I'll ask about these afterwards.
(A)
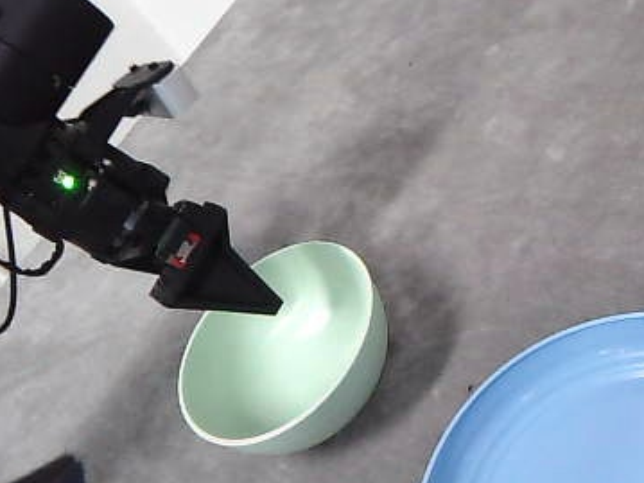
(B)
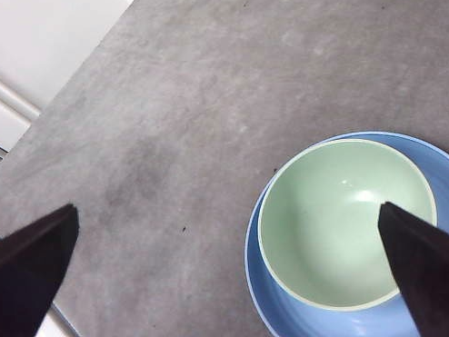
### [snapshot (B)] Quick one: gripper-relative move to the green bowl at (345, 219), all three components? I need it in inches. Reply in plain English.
To bring the fingertips to the green bowl at (345, 219), the gripper must move 4.1 inches right, 5.6 inches down and 7.9 inches forward.

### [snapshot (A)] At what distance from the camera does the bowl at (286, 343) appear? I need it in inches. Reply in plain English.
The z-distance from the camera to the bowl at (286, 343) is 20.9 inches.

